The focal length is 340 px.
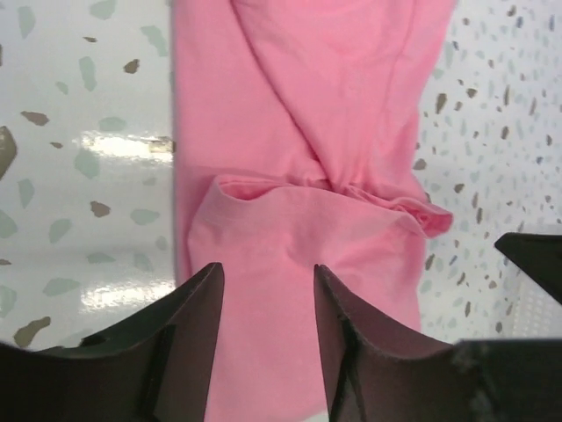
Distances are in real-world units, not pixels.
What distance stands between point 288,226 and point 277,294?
0.053 meters

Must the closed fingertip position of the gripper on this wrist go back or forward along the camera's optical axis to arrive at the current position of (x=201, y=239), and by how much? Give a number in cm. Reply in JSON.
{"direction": "forward", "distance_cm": 7.6}

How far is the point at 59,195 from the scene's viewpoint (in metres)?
0.185

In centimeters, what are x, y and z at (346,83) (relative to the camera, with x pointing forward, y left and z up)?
(28.0, -4.9, 10.6)

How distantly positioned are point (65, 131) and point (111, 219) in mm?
54

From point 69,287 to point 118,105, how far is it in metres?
0.107

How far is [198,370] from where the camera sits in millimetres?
104

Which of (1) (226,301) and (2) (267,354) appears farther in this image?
(2) (267,354)

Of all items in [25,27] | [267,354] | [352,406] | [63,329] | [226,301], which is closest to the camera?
[352,406]

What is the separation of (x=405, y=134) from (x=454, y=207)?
13.1 cm

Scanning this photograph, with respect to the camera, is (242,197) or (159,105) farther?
(242,197)

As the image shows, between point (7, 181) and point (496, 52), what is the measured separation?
486 millimetres

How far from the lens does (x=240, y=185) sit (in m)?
0.224

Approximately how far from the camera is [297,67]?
25.6 cm

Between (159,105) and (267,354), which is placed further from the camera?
(267,354)

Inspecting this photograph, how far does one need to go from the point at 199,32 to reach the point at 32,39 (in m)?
0.090

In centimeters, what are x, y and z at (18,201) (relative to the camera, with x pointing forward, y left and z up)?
(17.6, 14.0, 0.6)

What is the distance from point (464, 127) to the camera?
15.04 inches

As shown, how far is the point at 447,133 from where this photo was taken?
1.204ft

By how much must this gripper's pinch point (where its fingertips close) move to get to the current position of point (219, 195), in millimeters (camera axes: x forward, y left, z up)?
(66, 34, 36)

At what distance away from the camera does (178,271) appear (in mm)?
226

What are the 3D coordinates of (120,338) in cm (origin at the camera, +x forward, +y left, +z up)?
(7.3, 3.6, -2.7)

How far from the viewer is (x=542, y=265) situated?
8.98 inches

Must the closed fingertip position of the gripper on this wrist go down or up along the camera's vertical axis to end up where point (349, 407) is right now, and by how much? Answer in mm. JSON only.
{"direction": "down", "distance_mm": 17}

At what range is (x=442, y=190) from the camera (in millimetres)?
373

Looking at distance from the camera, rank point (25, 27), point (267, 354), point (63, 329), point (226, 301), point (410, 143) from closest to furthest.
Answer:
point (25, 27) → point (63, 329) → point (226, 301) → point (267, 354) → point (410, 143)

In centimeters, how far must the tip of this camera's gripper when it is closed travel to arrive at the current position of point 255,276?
10.5
